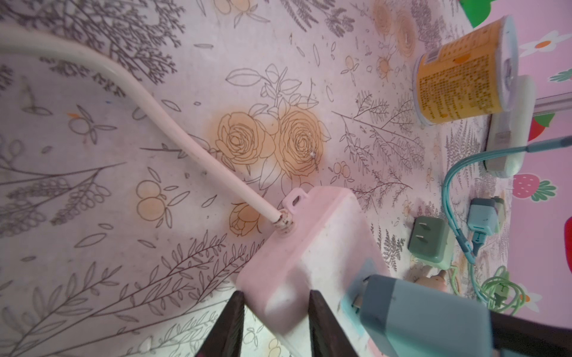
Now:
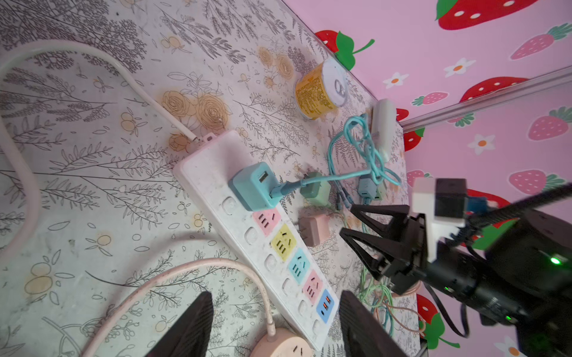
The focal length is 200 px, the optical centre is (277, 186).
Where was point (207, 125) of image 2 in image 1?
[292, 170]
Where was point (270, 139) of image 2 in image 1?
[379, 171]
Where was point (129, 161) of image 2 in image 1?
[156, 284]
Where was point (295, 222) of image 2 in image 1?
hidden
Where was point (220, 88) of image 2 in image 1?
[314, 92]
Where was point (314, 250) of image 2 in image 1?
hidden
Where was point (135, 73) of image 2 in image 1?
[162, 83]
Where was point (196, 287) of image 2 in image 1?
out of view
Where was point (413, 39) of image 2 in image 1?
out of view
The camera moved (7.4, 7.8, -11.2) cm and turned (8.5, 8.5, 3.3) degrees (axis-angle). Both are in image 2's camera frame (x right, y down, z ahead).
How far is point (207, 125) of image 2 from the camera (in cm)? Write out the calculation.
Match in image 1: (292, 170)
Lens distortion: small
With the camera's turn undone = (292, 170) rotated by (-8.5, -8.5, -3.3) degrees = (262, 200)
Shift in y = 200 - 125 = 75 px
Pixels from centre = 200 - 186 = 14 px
Depth = (focal length × move down - pixels from centre × move ahead) / shift = (200 × 7.8 - 14 × (-11.2)) / 75 = (1560 - (-156.8)) / 75 = 1716.8 / 75 = 22.9 cm
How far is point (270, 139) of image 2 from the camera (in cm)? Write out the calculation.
Match in image 1: (379, 171)
Lens distortion: small
With the camera's turn undone = (379, 171) rotated by (-8.5, -8.5, -3.3) degrees = (344, 196)
Shift in x = 344 - 270 = 74 px
Pixels from centre = 344 - 277 = 67 px
Depth = (focal length × move right - pixels from centre × move ahead) / shift = (200 × 7.4 - 67 × (-11.2)) / 74 = (1480 - (-750.4)) / 74 = 2230.4 / 74 = 30.1 cm
